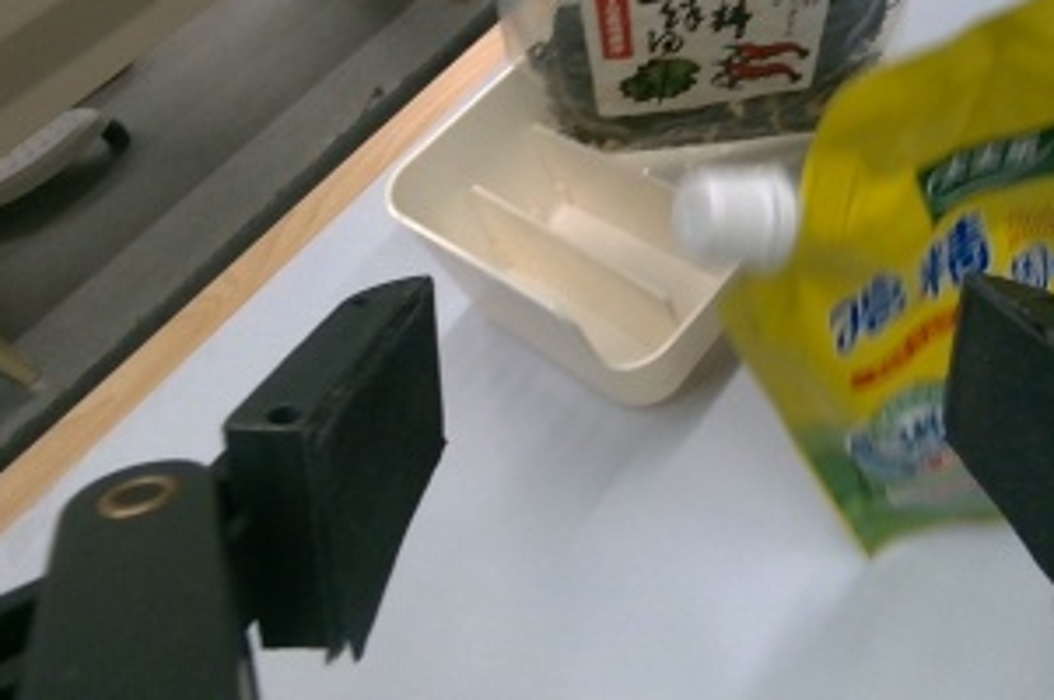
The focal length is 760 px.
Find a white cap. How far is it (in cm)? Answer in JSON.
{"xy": [737, 204], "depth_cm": 15.9}
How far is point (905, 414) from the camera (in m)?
0.21
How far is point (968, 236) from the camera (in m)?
0.18
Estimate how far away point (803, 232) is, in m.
0.17
